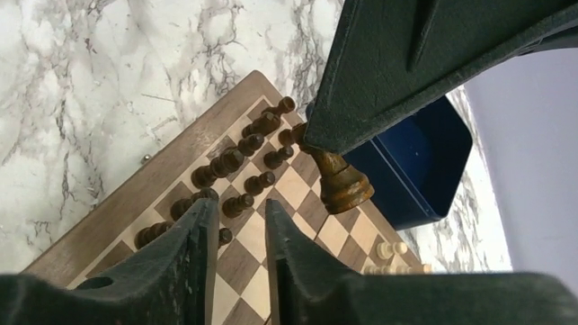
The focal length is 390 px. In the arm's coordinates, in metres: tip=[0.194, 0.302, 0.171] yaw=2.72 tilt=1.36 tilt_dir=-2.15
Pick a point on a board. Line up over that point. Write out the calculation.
Board: pixel (96, 243)
Spot straight below the gripper: (113, 266)
Error right in the picture ≈ -0.019 m
Error up in the picture ≈ 0.009 m
Picture right, in the arm's axes = (cos(yaw), sin(yaw)) = (cos(2.72), sin(2.72)) = (-0.912, 0.409)
Picture up, in the arm's axes = (-sin(yaw), cos(yaw)) = (-0.409, -0.912)
Move = error right · picture right + error up · picture up = -0.019 · (-0.912, 0.409) + 0.009 · (-0.409, -0.912) = (0.014, -0.016) m
New position = tip + move = (0.194, 0.302) + (0.014, -0.016) = (0.208, 0.286) m
Distance to move = √(0.014² + (-0.016)²) = 0.021 m
Lined up to begin with (within 0.02 m)? 0.021 ≥ 0.02, so no
